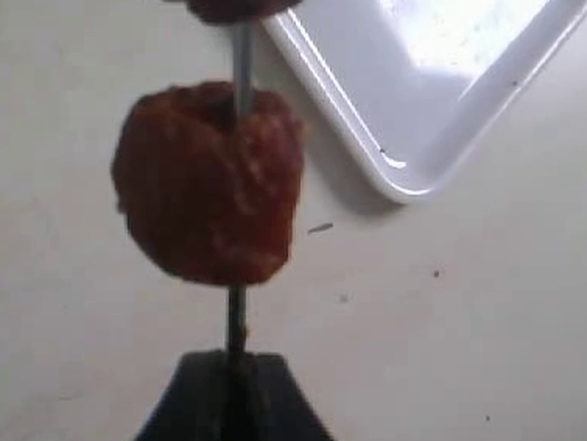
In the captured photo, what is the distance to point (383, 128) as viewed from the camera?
33.5 cm

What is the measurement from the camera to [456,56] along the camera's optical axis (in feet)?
1.188

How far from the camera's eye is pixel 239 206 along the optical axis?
0.326 feet

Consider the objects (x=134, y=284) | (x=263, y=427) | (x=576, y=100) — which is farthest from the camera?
(x=576, y=100)

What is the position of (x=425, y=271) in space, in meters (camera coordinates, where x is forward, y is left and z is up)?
(0.352, -0.059, -0.023)

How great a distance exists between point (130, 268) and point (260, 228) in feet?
0.571

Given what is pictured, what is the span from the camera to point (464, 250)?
367 millimetres

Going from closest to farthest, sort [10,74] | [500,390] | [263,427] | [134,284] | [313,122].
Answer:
[263,427]
[10,74]
[134,284]
[313,122]
[500,390]

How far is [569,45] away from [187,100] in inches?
13.92

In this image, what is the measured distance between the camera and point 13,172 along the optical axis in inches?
9.49

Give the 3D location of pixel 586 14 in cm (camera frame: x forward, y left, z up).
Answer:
(41.3, -15.1, 10.7)

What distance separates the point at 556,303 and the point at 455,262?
77mm

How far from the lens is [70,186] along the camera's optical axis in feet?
0.828

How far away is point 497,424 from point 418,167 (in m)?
0.133

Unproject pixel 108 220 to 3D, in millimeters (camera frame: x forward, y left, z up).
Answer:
(261, 64, 0)

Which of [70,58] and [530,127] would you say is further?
[530,127]

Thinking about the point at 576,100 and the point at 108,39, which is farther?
the point at 576,100

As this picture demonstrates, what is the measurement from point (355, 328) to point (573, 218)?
154mm

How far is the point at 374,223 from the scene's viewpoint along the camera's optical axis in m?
0.334

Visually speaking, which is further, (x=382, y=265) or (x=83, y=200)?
(x=382, y=265)

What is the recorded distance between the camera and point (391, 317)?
340mm

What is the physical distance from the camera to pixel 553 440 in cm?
40.7

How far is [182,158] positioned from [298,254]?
212mm
